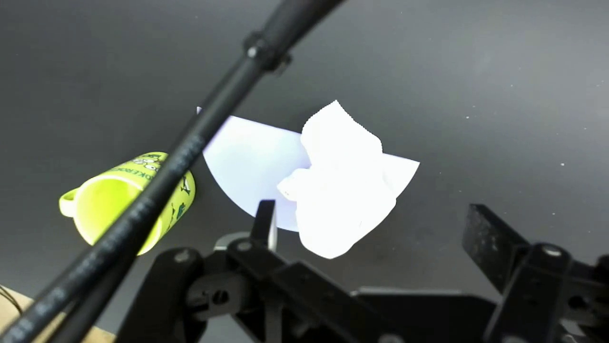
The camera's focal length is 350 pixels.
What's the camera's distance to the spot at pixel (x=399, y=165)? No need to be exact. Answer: The depth is 400 mm.
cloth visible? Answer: Yes.
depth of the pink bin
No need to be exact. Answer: I can't see the pink bin here.
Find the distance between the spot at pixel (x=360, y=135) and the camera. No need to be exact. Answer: 387 mm.
